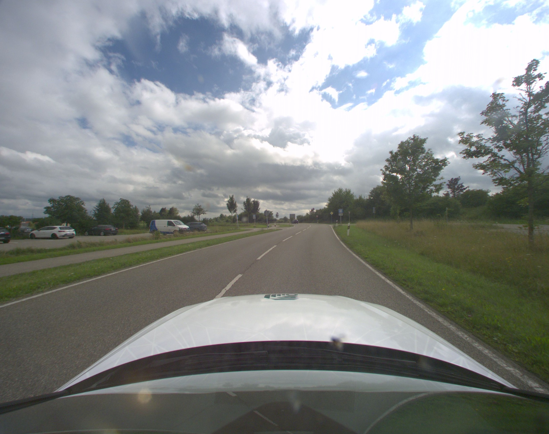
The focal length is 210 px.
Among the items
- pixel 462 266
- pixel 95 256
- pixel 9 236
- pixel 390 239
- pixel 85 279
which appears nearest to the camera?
pixel 85 279

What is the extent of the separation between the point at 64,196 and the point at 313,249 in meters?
36.1

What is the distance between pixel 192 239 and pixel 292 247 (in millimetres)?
11925

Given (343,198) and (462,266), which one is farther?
(343,198)

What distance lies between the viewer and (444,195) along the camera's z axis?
4157 centimetres

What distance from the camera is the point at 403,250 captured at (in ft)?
31.7

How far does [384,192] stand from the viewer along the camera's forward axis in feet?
57.5

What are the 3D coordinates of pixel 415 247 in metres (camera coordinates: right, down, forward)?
(6.53, 1.49, 9.76)

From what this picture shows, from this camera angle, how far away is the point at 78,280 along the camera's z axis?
203 inches

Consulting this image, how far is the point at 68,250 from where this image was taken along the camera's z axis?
1283 centimetres

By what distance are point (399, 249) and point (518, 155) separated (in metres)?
5.32

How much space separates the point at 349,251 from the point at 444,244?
445 cm

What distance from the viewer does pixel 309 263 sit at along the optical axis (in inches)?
265

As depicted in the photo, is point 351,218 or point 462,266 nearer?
point 462,266

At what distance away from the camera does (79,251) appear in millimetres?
11275

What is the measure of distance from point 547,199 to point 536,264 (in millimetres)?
32102

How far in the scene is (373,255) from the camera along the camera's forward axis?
7538 mm

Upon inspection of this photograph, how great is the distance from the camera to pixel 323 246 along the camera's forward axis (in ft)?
34.4

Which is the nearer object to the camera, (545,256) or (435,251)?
(545,256)

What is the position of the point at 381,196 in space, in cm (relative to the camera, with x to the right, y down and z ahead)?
(1159, -208, 2297)

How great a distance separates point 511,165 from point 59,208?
4316cm

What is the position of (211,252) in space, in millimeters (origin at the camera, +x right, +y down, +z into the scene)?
(-3065, 1644, 9382)

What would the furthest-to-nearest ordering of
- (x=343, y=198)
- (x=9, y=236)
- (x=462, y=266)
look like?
(x=343, y=198) → (x=9, y=236) → (x=462, y=266)
